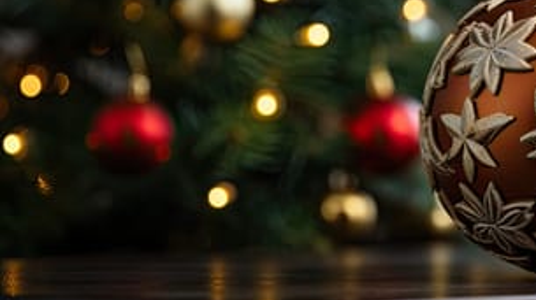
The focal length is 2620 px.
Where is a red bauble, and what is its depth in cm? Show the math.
Position in the image: (130, 137)
Edge pixels: (86, 141), (171, 134)
Span in pixels = √((171 - 86)² + (141 - 134)²) = 85 px
Physical span ≈ 5.8 cm
Depth = focal length · physical span / span in pixels = 2620 · 5.8 / 85 = 178.8 cm
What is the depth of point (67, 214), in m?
1.901
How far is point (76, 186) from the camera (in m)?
1.922
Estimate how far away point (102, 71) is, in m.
2.030
